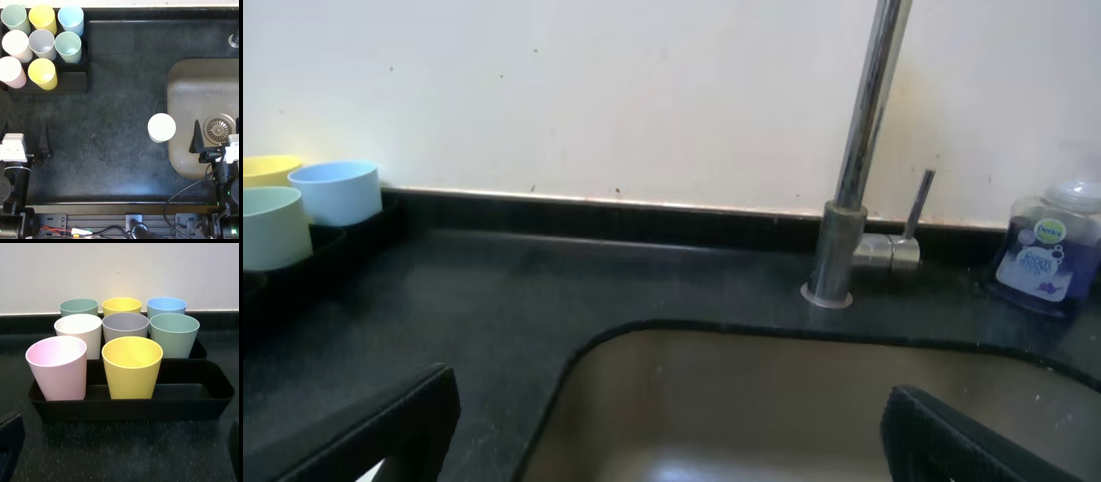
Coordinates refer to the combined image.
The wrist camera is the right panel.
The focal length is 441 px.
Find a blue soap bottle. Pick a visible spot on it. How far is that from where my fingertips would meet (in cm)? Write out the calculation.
Where the fingertips would meet: pixel (671, 380), depth ≈ 9.9 cm
Blue soap bottle: pixel (1048, 247), depth ≈ 42.3 cm
Forward = object depth - fingertip depth = 42.3 - 9.9 = 32.4 cm
Right of the fingertips ≈ 36.7 cm
Down from the fingertips ≈ -2.8 cm
Distance = √(forward² + right² + down²) = √(32.4² + 36.7² + (-2.8)²) = 49.0 cm
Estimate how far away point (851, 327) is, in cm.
39.1
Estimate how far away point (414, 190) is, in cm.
51.2
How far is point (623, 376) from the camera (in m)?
0.349
